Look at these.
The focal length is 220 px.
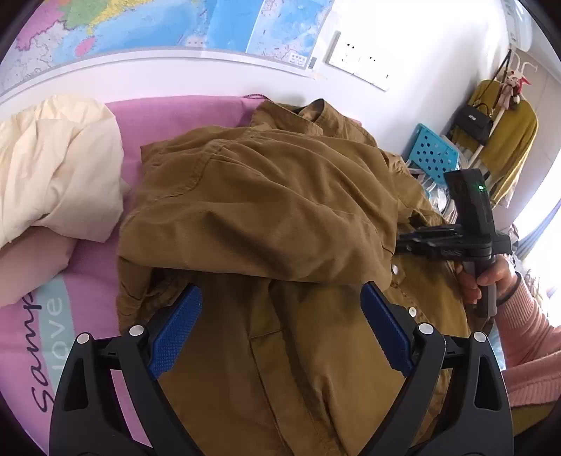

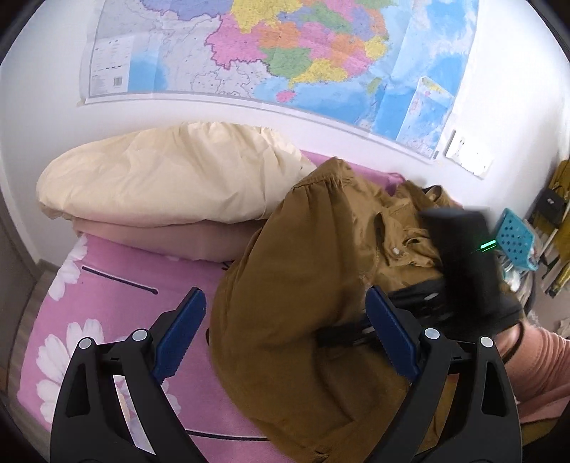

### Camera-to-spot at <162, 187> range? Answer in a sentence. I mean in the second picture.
The range from the camera to the spot at <162, 187> is 21.8 cm.

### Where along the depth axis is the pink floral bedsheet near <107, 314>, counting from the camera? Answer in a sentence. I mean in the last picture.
The camera is separated from the pink floral bedsheet near <107, 314> by 16.9 cm.

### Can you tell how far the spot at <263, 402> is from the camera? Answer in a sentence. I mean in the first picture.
Seen from the camera, the spot at <263, 402> lies at a depth of 11.9 cm.

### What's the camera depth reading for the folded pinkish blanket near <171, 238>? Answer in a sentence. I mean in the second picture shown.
The folded pinkish blanket near <171, 238> lies at roughly 23.5 cm from the camera.

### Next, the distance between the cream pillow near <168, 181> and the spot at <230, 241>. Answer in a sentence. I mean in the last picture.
From the cream pillow near <168, 181> to the spot at <230, 241> it is 10.4 cm.

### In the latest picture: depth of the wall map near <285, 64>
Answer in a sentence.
The z-distance from the camera to the wall map near <285, 64> is 33.7 cm.

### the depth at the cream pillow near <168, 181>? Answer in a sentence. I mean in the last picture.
The cream pillow near <168, 181> has a depth from the camera of 22.3 cm.

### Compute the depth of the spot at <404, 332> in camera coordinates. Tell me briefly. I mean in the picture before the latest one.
The spot at <404, 332> is at a depth of 6.7 cm.

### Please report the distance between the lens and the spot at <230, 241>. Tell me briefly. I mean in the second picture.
The depth of the spot at <230, 241> is 25.9 cm.

